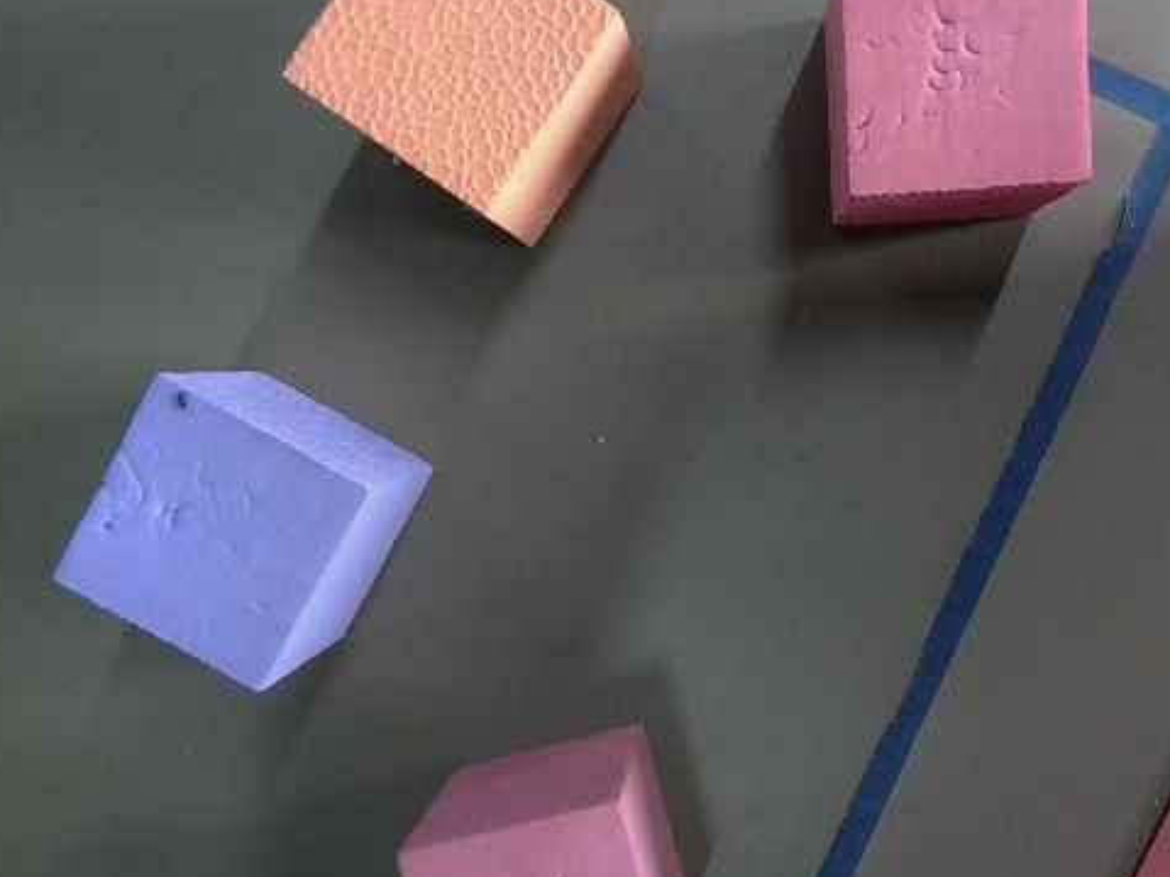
If a caption for this image read 'the orange cube at (465, 54) is on the right, the purple cube at (233, 528) is on the left', would the caption contain an error?
No.
To pass between the purple cube at (233, 528) and the dark pink cube at (961, 74) without going around either, which side of the dark pink cube at (961, 74) should the fingers skim past, right or left?
Left.
Which side of the orange cube at (465, 54) would I tap, left or right as seen in the image, to move it farther from the dark pink cube at (961, 74)?
Right.
